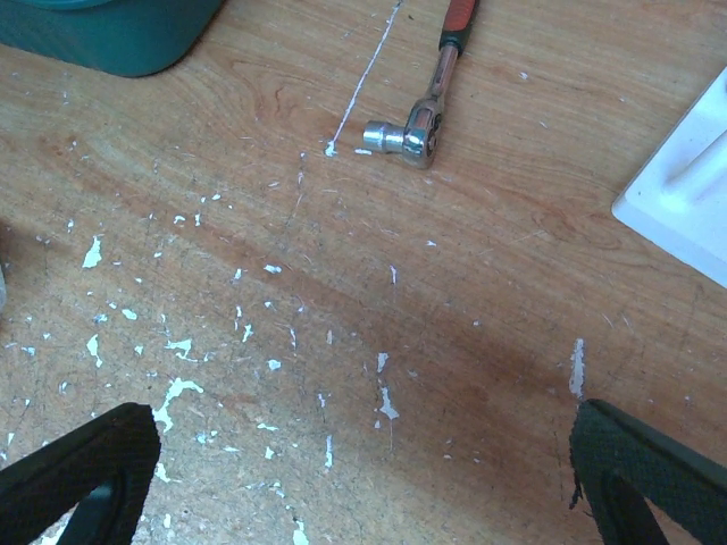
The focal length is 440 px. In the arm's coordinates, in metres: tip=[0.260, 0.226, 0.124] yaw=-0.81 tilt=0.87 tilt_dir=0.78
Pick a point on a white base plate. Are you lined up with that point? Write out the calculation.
White base plate: pixel (693, 233)
Spot straight below the gripper: (374, 440)
Offset right in the picture ≈ 0.154 m
Offset up in the picture ≈ 0.091 m
Picture right, in the arm's axes = (cos(yaw), sin(yaw)) = (cos(-0.81), sin(-0.81)) = (0.689, -0.724)
Picture up, in the arm's axes = (-sin(yaw), cos(yaw)) = (0.724, 0.689)
Move = offset right × picture right + offset up × picture up = 0.154 × (0.689, -0.724) + 0.091 × (0.724, 0.689) = (0.172, -0.049) m
Goal = tip + move = (0.260, 0.226) + (0.172, -0.049) = (0.432, 0.177) m
Length of the move = √(0.172² + (-0.049)²) = 0.179 m
Lined up (within 0.02 m)? 0.179 ≥ 0.02, so no
